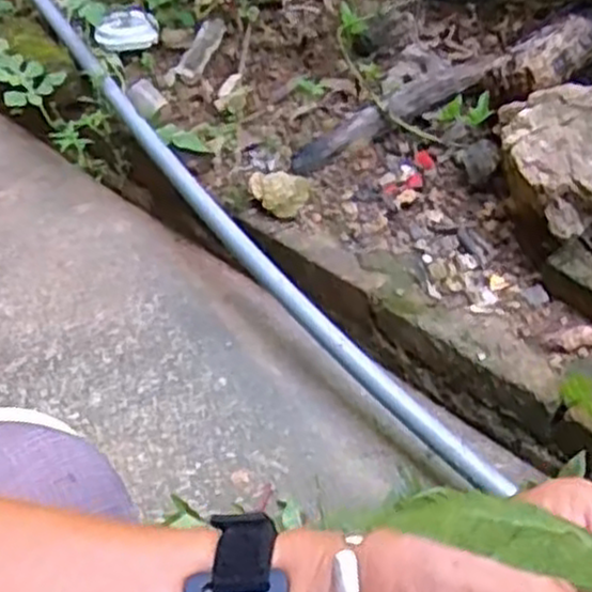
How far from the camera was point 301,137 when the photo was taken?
42.94 inches

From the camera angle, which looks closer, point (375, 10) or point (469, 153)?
point (469, 153)

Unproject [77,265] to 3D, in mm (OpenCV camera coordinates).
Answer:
(-287, -40, 1094)

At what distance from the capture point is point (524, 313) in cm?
83.8

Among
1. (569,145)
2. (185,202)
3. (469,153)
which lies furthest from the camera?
(185,202)

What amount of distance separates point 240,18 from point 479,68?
1.347 ft

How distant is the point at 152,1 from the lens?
127.1 cm

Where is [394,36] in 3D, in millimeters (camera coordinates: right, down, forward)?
(139, -363, 1155)

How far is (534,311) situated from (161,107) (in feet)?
1.999

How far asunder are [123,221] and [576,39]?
648 millimetres

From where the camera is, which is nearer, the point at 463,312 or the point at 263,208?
the point at 463,312

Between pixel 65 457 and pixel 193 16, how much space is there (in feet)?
3.359

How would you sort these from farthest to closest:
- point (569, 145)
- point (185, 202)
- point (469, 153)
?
point (185, 202) → point (469, 153) → point (569, 145)

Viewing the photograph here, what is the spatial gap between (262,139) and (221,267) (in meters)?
0.180

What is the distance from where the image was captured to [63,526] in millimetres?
294

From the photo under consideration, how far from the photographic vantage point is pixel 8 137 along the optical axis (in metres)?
1.324

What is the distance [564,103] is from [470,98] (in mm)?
153

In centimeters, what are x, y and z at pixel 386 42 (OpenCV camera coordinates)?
(12.7, -35.7, 115.9)

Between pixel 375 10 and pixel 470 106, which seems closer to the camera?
pixel 470 106

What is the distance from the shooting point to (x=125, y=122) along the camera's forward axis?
111.4 centimetres

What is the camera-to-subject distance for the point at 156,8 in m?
1.273

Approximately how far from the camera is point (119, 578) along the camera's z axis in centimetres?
28.1

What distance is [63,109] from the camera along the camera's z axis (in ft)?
3.857
